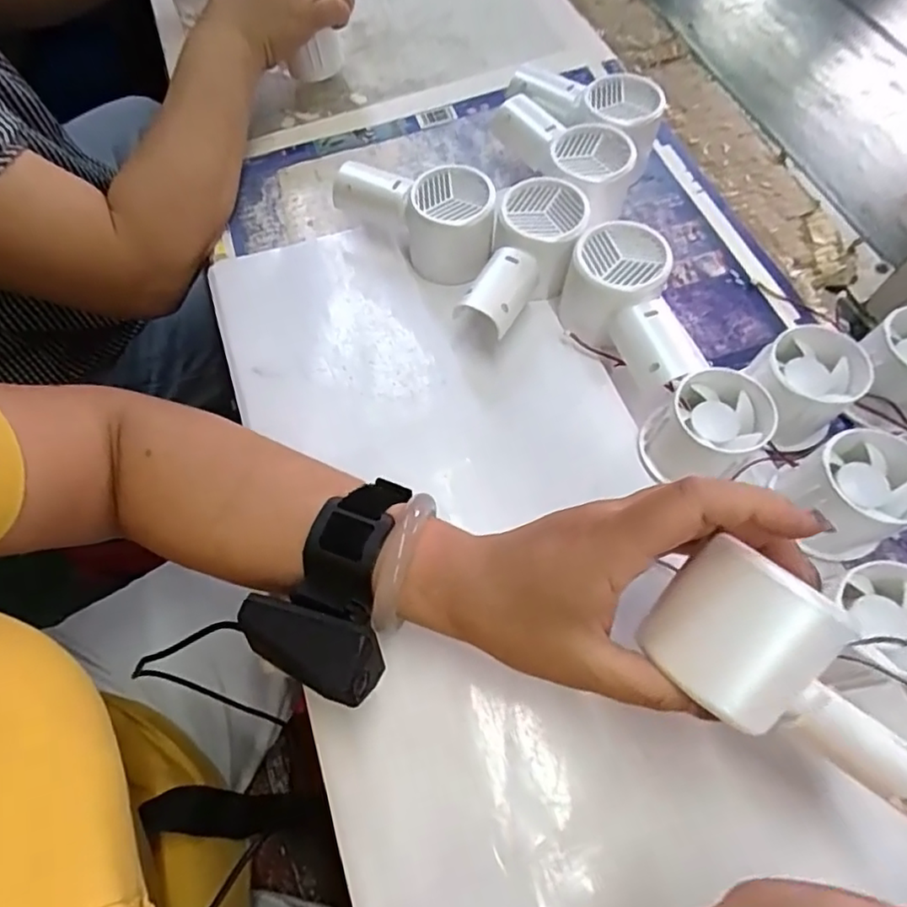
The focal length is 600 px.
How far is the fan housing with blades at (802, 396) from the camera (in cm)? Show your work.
Edges: (864, 351), (772, 446)
Real size ≈ 7.4 cm
Size in pixels = sqrt((864 - 772)^2 + (446 - 351)^2) = 132 px
Distance from the camera = focal length * real size / size in pixels = 600 * 7.4 / 132 = 33.6 cm
